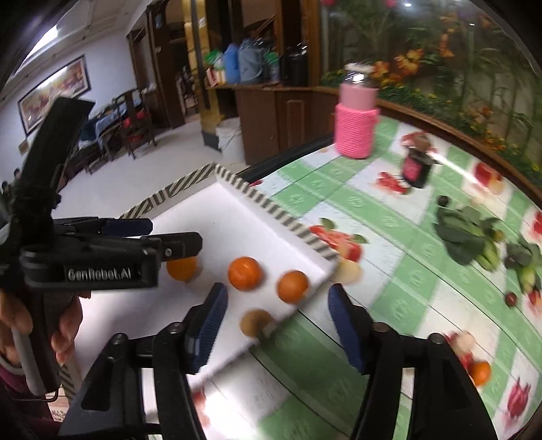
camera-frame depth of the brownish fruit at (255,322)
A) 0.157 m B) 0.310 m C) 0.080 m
A
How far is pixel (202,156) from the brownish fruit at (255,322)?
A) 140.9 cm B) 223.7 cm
B
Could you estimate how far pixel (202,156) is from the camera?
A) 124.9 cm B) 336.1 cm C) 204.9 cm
C
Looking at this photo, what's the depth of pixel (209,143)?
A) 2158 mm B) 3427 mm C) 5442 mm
A
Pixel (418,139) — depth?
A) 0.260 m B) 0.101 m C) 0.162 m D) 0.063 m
A
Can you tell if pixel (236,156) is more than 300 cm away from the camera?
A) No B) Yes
A
